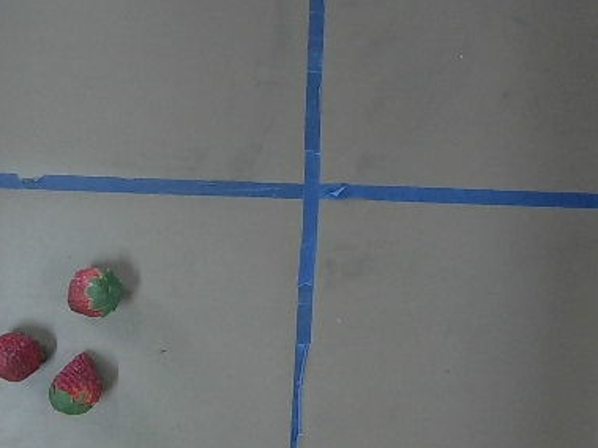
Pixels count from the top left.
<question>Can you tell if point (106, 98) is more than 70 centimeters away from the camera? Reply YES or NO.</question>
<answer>NO.</answer>
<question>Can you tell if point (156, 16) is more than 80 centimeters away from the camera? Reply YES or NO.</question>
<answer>NO.</answer>
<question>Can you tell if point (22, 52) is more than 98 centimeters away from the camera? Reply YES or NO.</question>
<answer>NO.</answer>
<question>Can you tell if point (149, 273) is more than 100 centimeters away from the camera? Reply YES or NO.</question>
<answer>NO.</answer>
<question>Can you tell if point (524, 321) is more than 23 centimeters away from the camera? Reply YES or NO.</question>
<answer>YES.</answer>
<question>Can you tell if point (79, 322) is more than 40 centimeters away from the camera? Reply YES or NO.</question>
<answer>YES.</answer>
